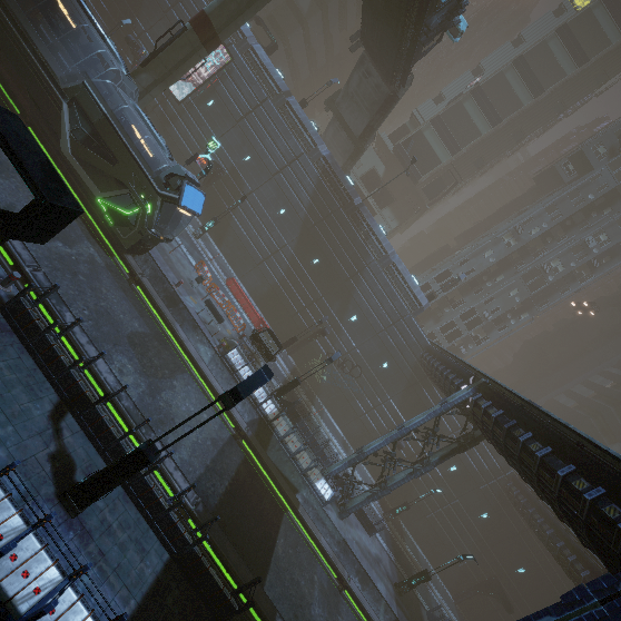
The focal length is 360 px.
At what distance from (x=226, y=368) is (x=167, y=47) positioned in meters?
18.9

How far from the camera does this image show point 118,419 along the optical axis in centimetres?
1228

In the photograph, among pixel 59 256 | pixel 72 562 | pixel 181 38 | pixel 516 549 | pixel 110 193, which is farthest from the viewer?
pixel 516 549

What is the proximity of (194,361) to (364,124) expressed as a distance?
28.6 meters

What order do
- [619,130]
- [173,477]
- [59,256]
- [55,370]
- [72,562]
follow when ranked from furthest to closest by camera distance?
[619,130], [59,256], [173,477], [55,370], [72,562]

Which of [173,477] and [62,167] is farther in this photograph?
[62,167]

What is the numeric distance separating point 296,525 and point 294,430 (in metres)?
4.96

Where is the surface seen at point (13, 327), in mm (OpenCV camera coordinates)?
(-8203, 494, 9737)

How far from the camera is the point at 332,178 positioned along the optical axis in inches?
1356

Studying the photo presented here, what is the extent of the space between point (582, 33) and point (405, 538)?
62716mm

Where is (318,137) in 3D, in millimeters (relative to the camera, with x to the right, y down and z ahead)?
(745, -16314, 34542)

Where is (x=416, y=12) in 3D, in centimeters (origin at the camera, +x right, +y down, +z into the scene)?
(636, -1783, 2231)

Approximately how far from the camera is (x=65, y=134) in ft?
57.8

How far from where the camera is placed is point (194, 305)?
71.4ft

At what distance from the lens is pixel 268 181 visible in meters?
34.5

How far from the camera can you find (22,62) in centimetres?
1773

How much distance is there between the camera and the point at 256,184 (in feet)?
114

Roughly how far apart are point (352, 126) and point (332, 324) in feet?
65.1

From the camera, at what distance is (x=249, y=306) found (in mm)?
30366

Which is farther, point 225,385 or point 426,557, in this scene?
point 426,557

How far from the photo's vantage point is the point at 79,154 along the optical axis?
17780mm

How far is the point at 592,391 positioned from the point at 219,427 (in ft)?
188
